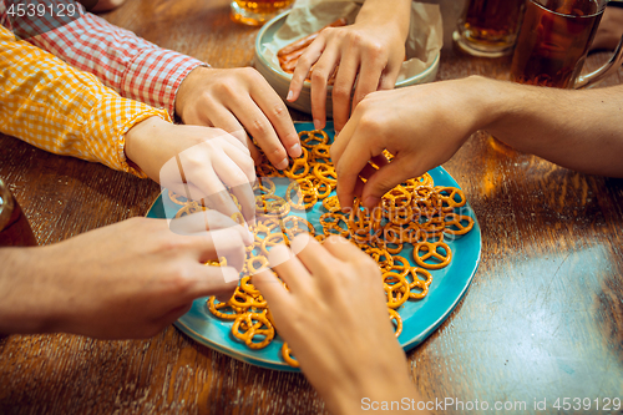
Of the two, the white ceramic bowl and the blue plate, the one nearest the camera is the blue plate.
Measured from the camera, the farther of the pile of pretzel and pixel (x=31, y=279) is the pile of pretzel.
Pixel (x=495, y=263) sits 459 mm from the camera.
Of the two, pixel (x=475, y=337) and pixel (x=223, y=28), the one nearest the camera is pixel (x=475, y=337).
From the white ceramic bowl located at (x=305, y=92) to the pile of pretzel located at (x=359, y=224) it is 175 mm.
A straight line from pixel (x=475, y=337) to the blue plate located at (x=409, y=312) would be 55 mm long.
